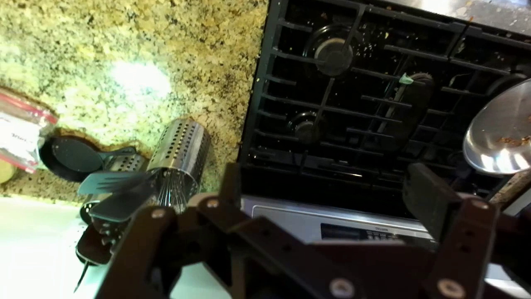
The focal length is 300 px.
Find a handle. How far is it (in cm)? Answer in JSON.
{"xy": [127, 150], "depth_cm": 80.0}
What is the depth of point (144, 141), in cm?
79.8
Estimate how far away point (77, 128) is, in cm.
77.3
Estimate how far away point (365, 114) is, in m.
0.717
